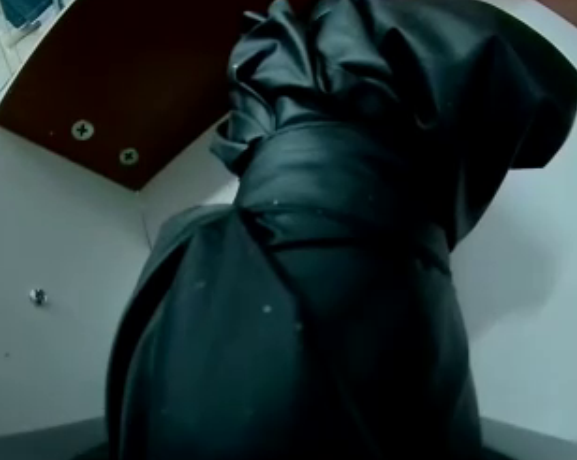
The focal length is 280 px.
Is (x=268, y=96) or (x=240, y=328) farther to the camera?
(x=268, y=96)

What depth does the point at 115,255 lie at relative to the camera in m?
0.420

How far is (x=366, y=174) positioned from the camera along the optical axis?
4.33 inches

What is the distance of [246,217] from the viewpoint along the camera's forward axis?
104 millimetres

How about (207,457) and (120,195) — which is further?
(120,195)

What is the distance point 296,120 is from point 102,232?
1.465 feet

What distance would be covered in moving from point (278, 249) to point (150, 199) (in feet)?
1.515

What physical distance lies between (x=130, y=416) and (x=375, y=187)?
0.119m

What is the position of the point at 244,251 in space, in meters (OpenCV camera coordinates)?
(-0.015, 0.007, 0.093)

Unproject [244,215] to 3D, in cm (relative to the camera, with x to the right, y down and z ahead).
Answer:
(-1.6, -0.5, 10.4)

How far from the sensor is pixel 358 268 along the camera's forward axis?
91 mm

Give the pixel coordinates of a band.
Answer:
(319, 202)

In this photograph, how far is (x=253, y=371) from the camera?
70mm

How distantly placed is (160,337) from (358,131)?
112 mm

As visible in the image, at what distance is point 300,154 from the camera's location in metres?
0.118

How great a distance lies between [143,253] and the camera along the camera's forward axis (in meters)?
0.432

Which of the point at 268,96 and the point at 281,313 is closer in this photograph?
the point at 281,313

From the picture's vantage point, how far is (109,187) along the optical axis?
486 millimetres
